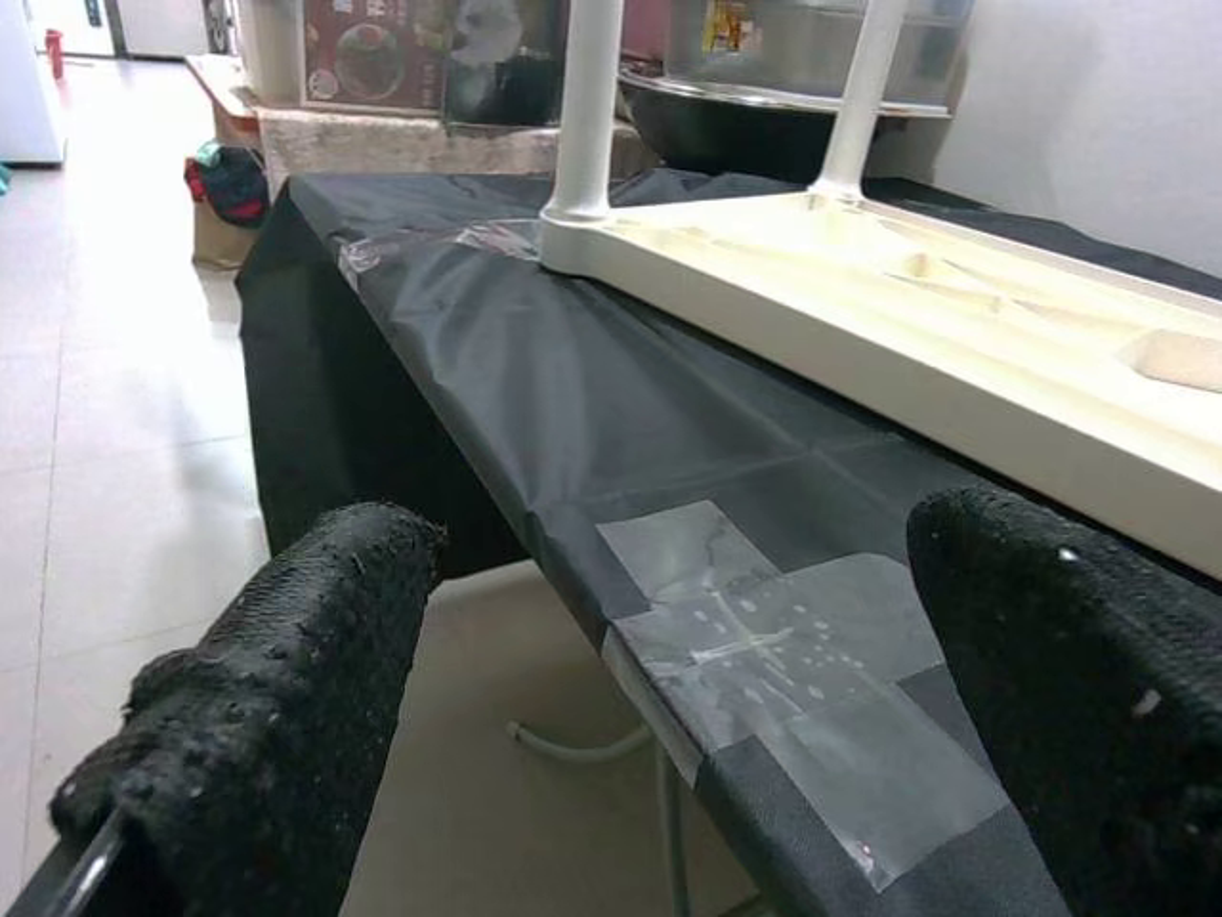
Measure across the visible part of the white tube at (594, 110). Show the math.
Actual span ≈ 3.5 cm
Endpoints: (562, 109), (613, 112)
Span in the image = √((613 - 562)² + (112 - 109)²) = 51 px
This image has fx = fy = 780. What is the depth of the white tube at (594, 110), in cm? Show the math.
Distance = focal length · actual span / span in the image = 780 · 3.5 / 51 = 53.5 cm
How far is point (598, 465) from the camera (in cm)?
34.9
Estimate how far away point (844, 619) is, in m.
0.278
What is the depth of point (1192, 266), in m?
0.858
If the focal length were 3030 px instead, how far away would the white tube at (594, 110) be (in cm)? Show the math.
Distance = focal length · actual span / span in the image = 3030 · 3.5 / 51 = 207.9 cm
